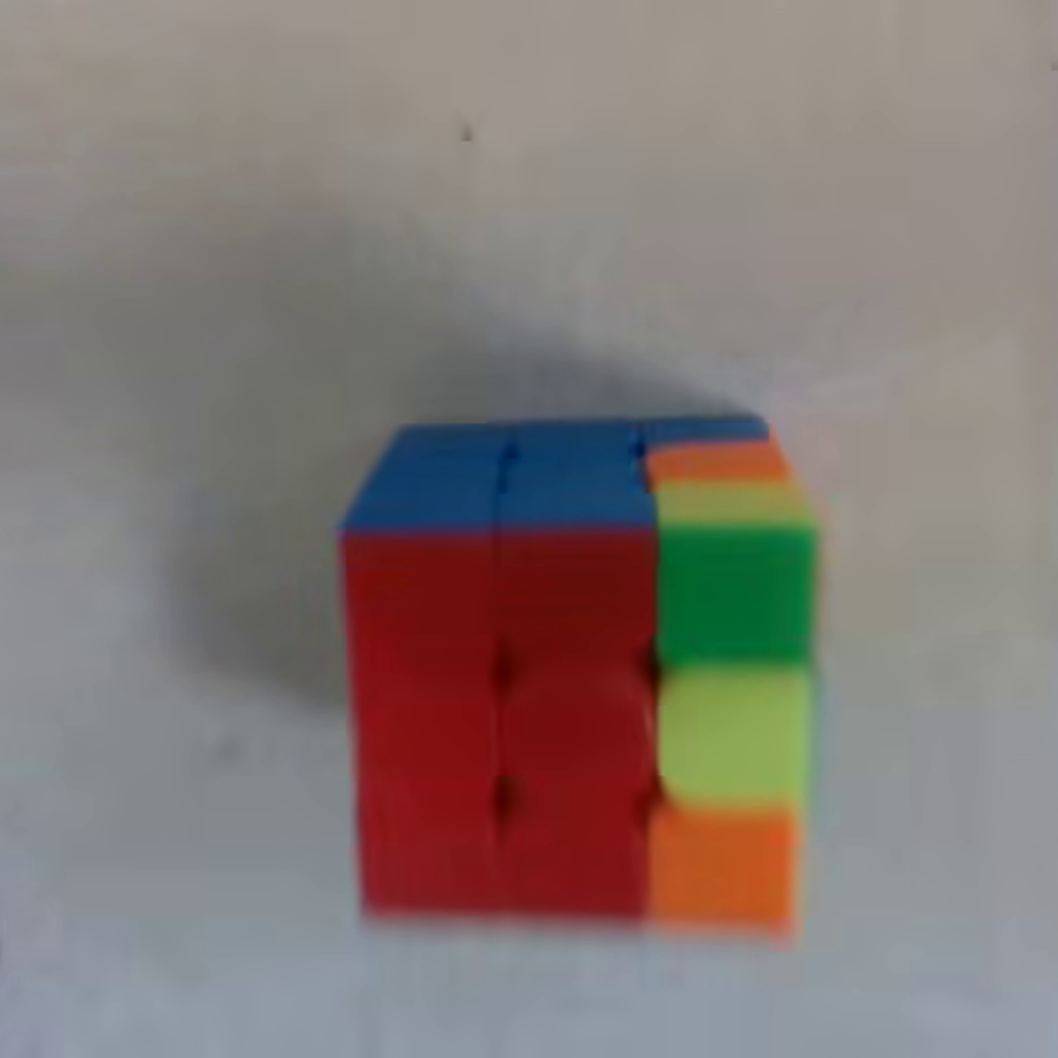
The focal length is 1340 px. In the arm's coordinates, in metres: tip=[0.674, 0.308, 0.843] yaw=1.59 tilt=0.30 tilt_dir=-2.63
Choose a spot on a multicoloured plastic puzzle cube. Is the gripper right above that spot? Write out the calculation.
Multicoloured plastic puzzle cube: at (583, 596)
Spot straight below the gripper: (566, 730)
Gap right in the picture ≈ 0.002 m
Gap up in the picture ≈ 0.016 m
Picture right, in the arm's axes = (cos(yaw), sin(yaw)) = (cos(1.59), sin(1.59)) = (-0.019, 1.000)
Picture up, in the arm's axes = (-sin(yaw), cos(yaw)) = (-1.000, -0.019)
Move = gap right × picture right + gap up × picture up = 0.002 × (-0.019, 1.000) + 0.016 × (-1.000, -0.019) = (-0.016, 0.002) m
Goal = tip + move = (0.674, 0.308) + (-0.016, 0.002) = (0.658, 0.310) m
Distance to move = √((-0.016)² + 0.002²) = 0.016 m
Lined up (within 0.02 m)? 0.016 < 0.02, so yes
